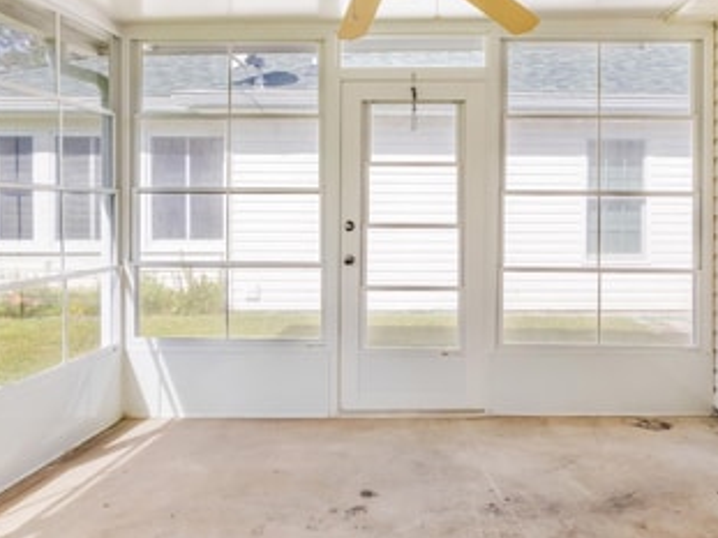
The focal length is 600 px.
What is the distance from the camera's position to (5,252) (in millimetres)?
3263

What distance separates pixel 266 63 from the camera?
3909 mm

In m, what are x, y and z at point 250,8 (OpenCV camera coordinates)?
(-0.65, -1.62, 3.57)

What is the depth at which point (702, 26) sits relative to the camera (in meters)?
3.45

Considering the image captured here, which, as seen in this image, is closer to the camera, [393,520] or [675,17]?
[393,520]

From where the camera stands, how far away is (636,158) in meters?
3.64

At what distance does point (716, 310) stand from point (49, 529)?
3749mm

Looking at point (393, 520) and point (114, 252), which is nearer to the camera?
point (393, 520)

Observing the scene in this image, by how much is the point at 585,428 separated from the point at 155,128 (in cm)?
336

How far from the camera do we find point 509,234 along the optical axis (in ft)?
12.5

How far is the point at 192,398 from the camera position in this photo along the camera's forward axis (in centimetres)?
416

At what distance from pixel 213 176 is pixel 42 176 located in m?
0.98

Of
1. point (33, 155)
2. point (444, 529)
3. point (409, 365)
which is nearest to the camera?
point (444, 529)

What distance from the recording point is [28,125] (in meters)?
3.31

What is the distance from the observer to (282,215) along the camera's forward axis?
13.2 ft

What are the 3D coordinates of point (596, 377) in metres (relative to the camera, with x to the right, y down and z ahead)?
(1.55, 0.68, 3.80)

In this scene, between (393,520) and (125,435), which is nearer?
(393,520)

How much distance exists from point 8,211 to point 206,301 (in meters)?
1.28

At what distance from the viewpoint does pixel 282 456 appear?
11.5 feet

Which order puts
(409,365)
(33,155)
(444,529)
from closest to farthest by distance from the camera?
(444,529) < (33,155) < (409,365)

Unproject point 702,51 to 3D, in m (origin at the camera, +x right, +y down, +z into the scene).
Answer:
(2.24, -1.41, 3.48)

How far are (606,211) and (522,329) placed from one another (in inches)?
37.2

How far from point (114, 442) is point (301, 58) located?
2.58 metres
